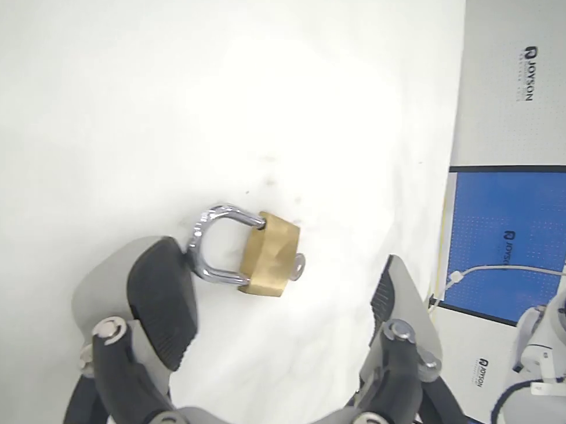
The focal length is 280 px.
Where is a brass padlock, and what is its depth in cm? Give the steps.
Position in the image: (272, 260)
Endpoints: (236, 285), (258, 214)
Apparent span = √((258 - 236)² + (285 - 214)²) = 74 px
Physical span ≈ 4.1 cm
Depth = focal length × physical span / apparent span = 280 × 4.1 / 74 = 15.5 cm
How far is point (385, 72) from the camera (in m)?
0.24
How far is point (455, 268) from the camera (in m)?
2.69
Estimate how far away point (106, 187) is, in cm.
10.3
